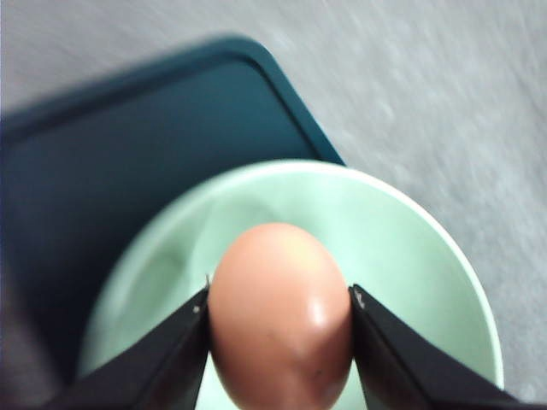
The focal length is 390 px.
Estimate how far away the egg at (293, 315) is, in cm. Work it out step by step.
True size ≈ 3.9 cm
Edges: (209, 319), (349, 313)
Size in the image = √((349 − 209)² + (319 − 313)²) = 140 px
Depth = focal length × true size ÷ size in the image = 390 × 3.9 ÷ 140 = 10.9 cm
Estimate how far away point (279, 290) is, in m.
0.103
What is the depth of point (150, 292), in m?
0.133
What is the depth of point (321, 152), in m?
0.220
